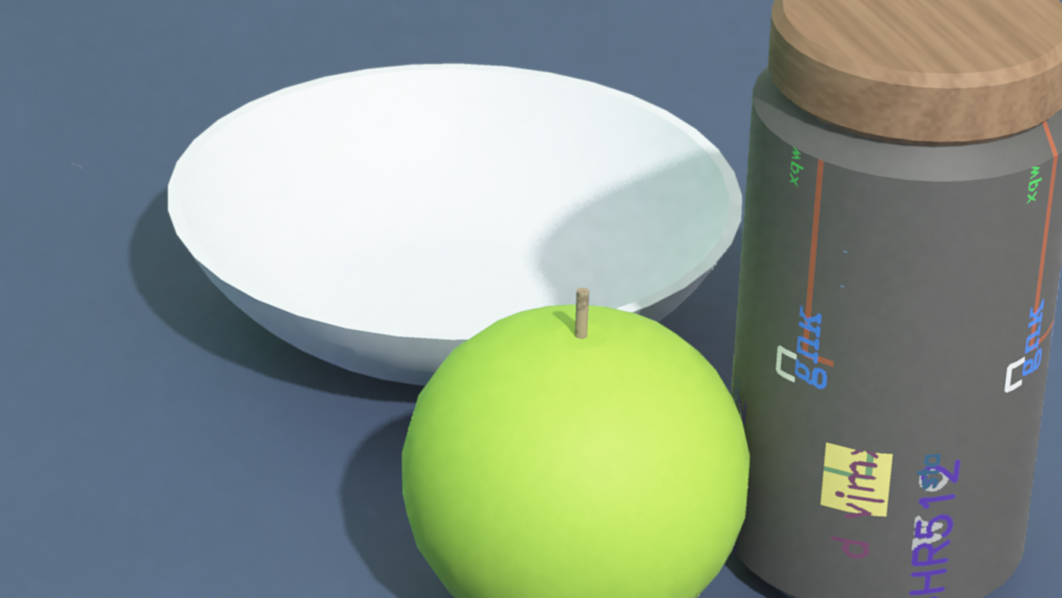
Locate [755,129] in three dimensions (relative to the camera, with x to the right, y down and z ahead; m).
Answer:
(0.043, -0.033, 0.593)

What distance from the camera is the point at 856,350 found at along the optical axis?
58.9 centimetres

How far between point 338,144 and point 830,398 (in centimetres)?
20.1

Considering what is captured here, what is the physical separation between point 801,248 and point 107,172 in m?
0.26

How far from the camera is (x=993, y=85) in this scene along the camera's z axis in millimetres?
563

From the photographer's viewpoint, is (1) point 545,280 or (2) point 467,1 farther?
(2) point 467,1

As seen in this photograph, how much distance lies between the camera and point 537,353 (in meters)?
0.59

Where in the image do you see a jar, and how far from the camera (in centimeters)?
(898, 293), 58.1 centimeters

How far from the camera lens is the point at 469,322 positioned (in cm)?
71.8

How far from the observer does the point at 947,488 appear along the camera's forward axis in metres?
0.60

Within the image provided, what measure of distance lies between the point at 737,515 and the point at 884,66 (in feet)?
0.32

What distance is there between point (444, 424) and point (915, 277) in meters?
0.10

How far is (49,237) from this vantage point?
755 mm

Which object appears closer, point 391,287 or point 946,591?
point 946,591

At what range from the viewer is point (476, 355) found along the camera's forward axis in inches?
23.61

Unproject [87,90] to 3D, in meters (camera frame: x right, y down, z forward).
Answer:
(-0.119, -0.056, 0.825)

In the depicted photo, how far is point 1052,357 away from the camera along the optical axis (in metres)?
0.72

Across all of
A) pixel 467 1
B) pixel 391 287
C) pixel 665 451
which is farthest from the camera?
pixel 467 1
